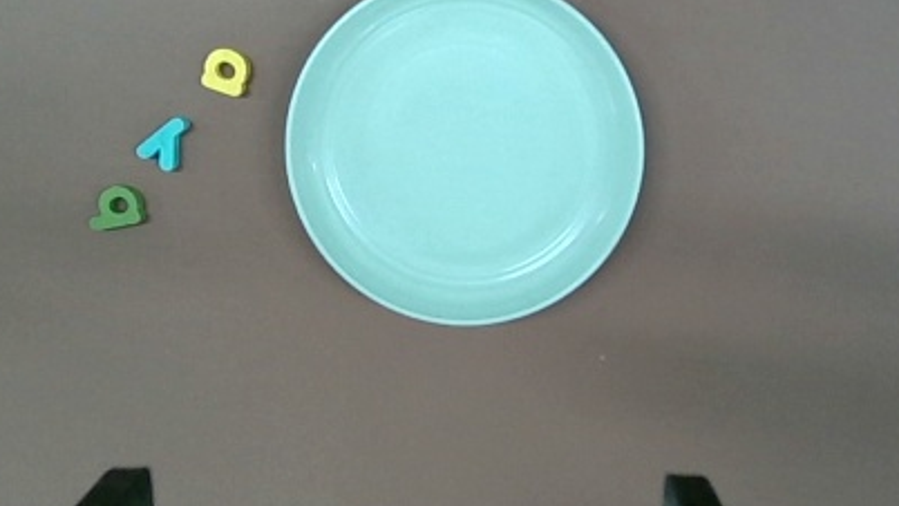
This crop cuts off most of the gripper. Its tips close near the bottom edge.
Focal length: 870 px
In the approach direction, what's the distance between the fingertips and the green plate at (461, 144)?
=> 34.1 centimetres
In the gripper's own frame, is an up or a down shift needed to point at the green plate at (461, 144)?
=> up
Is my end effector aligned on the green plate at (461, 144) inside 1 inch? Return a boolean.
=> false
